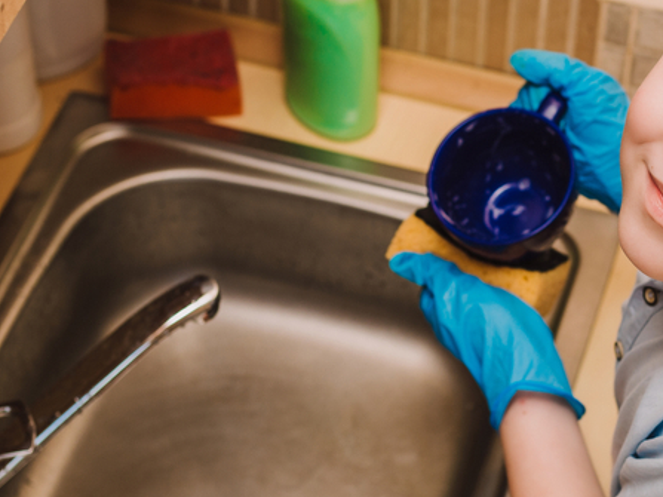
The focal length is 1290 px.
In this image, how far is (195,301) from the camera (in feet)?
3.22

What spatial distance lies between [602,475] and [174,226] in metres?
0.53

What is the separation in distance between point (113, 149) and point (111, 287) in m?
0.14

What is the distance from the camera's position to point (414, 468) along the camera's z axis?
125 cm

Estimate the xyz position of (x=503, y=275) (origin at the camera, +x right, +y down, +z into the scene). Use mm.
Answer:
(144, 22, 1072)

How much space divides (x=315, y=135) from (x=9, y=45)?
0.31m

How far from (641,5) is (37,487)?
72 centimetres

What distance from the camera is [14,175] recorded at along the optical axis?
1297 millimetres

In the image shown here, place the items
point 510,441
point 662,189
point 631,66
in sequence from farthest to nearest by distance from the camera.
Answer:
point 631,66 → point 510,441 → point 662,189

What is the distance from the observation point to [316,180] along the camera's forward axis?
1.29 meters

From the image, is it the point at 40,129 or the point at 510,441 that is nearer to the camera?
the point at 510,441

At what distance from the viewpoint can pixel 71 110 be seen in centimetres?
135

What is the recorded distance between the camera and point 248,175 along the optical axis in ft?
4.30

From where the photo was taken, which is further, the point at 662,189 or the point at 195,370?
the point at 195,370

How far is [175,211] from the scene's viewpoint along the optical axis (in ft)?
4.41

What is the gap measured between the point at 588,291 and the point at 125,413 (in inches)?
18.7

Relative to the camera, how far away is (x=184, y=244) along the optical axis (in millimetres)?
1367

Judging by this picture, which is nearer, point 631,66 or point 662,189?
point 662,189

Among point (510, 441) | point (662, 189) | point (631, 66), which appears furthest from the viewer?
point (631, 66)

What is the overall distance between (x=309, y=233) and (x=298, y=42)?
19cm

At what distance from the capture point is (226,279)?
1386 mm

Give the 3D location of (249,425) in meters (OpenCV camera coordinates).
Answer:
(-0.08, 0.18, 1.30)

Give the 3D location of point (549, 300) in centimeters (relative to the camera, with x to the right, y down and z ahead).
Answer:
(19, 4, 109)
